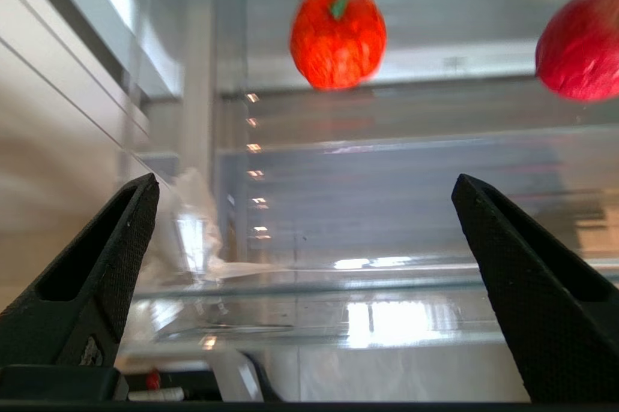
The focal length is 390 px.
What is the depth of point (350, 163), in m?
0.42
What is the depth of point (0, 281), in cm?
116.4
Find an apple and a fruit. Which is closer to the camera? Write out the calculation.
Apple: at (598, 42), depth ≈ 26.3 cm
Fruit: at (339, 29), depth ≈ 30.2 cm
Depths: 26.3 < 30.2
Closer to the camera: apple
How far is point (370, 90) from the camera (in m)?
0.40
